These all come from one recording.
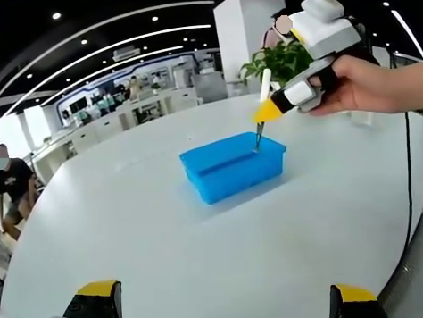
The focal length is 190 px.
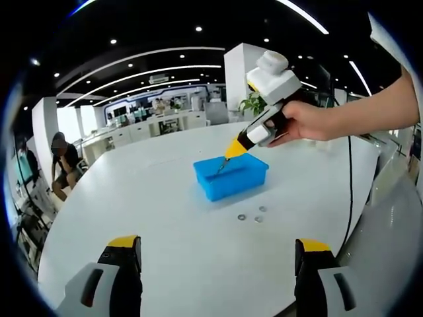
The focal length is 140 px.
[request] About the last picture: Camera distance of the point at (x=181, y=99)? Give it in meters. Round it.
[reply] 4.56 m
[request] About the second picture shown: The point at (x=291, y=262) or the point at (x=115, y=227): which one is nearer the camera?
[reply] the point at (x=291, y=262)
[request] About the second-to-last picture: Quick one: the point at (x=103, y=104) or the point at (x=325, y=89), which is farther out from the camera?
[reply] the point at (x=103, y=104)
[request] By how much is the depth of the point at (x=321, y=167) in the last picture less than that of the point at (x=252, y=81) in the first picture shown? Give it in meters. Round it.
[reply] 2.16 m
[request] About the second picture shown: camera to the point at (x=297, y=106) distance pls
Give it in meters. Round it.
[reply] 0.16 m
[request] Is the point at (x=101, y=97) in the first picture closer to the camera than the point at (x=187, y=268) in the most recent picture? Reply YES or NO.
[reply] NO
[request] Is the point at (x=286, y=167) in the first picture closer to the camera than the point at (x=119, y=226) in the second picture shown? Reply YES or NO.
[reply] NO
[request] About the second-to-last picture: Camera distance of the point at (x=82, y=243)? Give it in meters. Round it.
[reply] 0.27 m
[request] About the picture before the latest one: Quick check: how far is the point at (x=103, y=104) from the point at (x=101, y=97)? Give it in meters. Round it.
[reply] 0.36 m
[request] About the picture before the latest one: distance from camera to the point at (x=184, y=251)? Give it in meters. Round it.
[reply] 0.23 m
